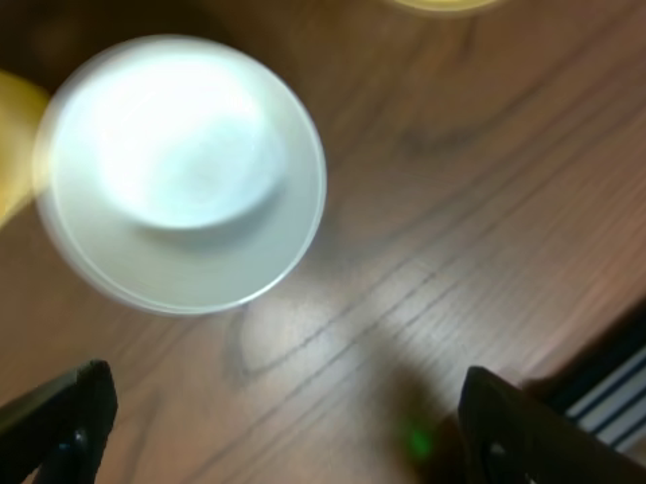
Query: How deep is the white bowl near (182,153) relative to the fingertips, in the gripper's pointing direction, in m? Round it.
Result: 0.15 m ahead.
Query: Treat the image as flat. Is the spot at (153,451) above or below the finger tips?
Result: The spot at (153,451) appears below the finger tips in the image.
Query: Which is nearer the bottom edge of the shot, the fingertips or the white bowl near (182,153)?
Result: The fingertips are closer to the bottom edge than the white bowl near (182,153).
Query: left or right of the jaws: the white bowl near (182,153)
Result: The white bowl near (182,153)? left.
